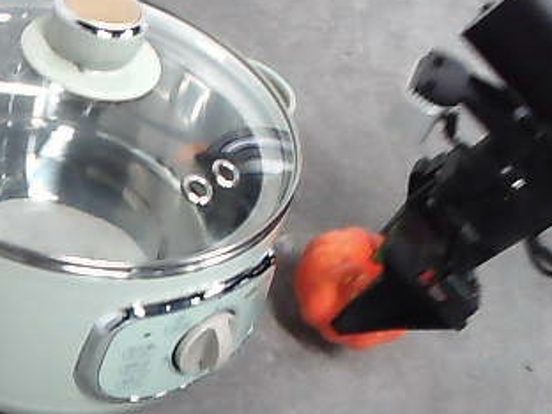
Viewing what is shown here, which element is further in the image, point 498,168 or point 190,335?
point 498,168

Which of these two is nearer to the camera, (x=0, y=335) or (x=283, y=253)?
(x=0, y=335)

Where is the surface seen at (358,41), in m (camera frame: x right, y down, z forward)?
(0.085, -0.175, 0.899)

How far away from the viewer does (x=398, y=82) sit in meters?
0.858

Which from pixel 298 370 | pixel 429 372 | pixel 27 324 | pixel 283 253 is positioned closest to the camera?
pixel 27 324

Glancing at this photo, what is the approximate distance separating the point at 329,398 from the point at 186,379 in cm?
13.5

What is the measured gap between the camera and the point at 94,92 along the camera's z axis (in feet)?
1.293

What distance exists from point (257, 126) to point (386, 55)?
0.444 m

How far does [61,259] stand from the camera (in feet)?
1.110

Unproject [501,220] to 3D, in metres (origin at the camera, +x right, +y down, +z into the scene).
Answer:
(0.120, 0.008, 0.452)

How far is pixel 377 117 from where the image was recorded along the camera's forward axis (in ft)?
2.604

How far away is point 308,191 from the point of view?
2.202 ft

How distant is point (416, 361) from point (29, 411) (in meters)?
0.280

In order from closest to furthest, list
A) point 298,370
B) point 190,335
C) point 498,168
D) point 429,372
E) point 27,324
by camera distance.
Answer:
1. point 27,324
2. point 190,335
3. point 498,168
4. point 298,370
5. point 429,372

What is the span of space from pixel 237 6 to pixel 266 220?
0.511 meters

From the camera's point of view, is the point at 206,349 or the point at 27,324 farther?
the point at 206,349

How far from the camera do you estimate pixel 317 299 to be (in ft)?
1.697

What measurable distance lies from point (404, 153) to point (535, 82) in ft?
1.156

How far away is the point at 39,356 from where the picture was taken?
36.9 cm

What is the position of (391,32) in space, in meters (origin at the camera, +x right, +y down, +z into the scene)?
(0.126, -0.191, 0.939)

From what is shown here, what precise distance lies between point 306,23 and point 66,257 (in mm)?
604

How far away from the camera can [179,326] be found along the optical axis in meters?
0.379

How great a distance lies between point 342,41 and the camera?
2.910 feet
